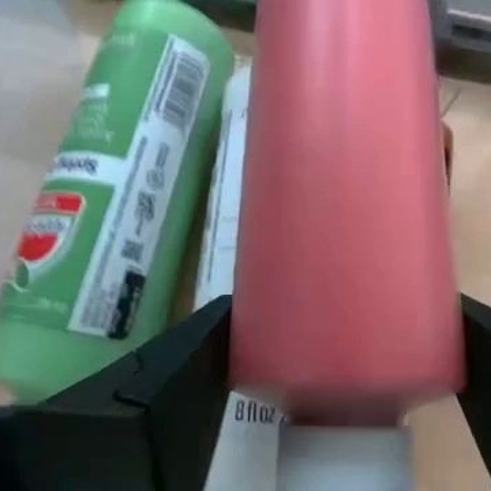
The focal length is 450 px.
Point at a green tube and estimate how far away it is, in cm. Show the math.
Pixel: (97, 218)
Endpoints: (45, 181), (188, 234)
Apparent size = √((188 − 45)² + (234 − 181)²) = 153 px
Actual size ≈ 4.8 cm
Depth = focal length × actual size ÷ apparent size = 450 × 4.8 ÷ 153 = 14.1 cm
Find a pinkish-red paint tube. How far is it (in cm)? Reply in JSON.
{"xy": [347, 191], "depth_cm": 8.4}
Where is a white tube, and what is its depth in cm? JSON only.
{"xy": [229, 164], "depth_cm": 14.2}
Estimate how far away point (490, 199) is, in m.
0.20
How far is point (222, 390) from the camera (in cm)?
9.1
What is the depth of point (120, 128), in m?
0.14
